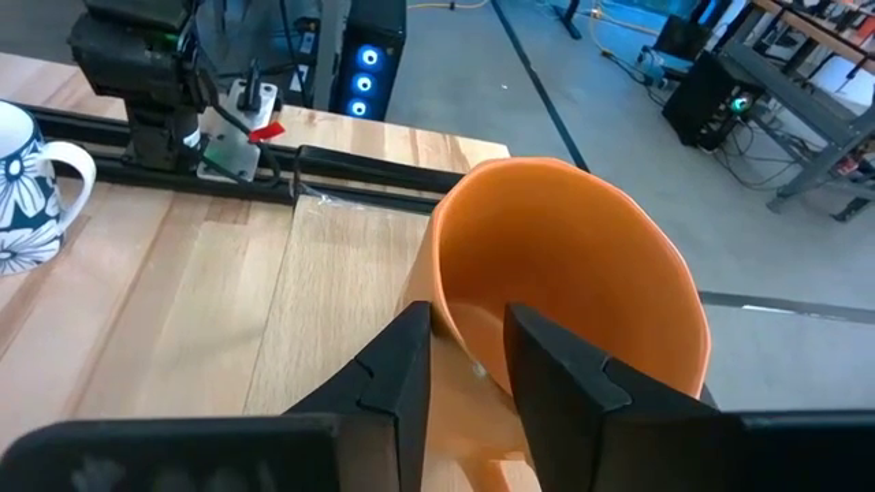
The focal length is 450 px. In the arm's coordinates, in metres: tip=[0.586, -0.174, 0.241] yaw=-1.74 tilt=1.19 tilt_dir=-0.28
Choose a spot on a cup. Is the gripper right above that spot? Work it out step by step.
Cup: at (34, 219)
Going straight down, the gripper lands: below the picture
Gap right in the picture: about -0.252 m
Gap up in the picture: about 0.170 m
Picture right, in the arm's axes = (cos(yaw), sin(yaw)) = (cos(-1.74), sin(-1.74)) = (-0.168, -0.986)
Picture up, in the arm's axes = (-sin(yaw), cos(yaw)) = (0.986, -0.168)
Move = gap right * picture right + gap up * picture up = -0.252 * (-0.168, -0.986) + 0.170 * (0.986, -0.168) = (0.210, 0.220) m
Goal = tip + move = (0.586, -0.174) + (0.210, 0.220) = (0.796, 0.046) m
Distance to move = sqrt(0.210^2 + 0.220^2) = 0.304 m
Lined up (within 0.02 m)? 0.304 >= 0.02, so no
